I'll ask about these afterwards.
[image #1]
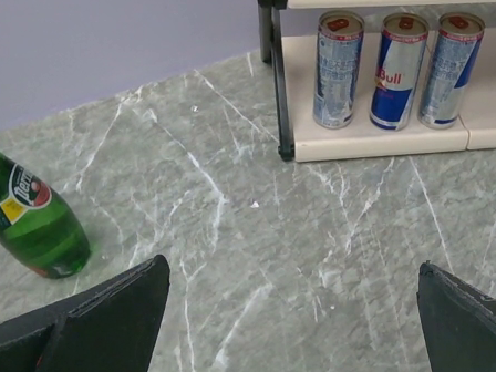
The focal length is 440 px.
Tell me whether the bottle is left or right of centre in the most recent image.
left

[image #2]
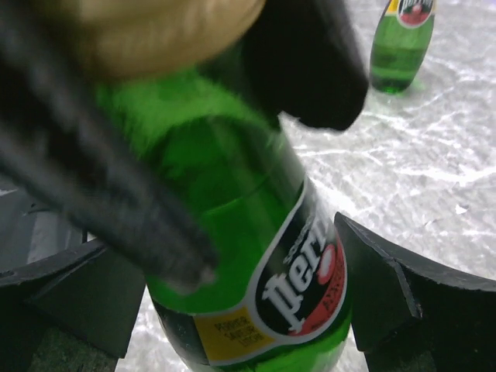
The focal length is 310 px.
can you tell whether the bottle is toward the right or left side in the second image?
right

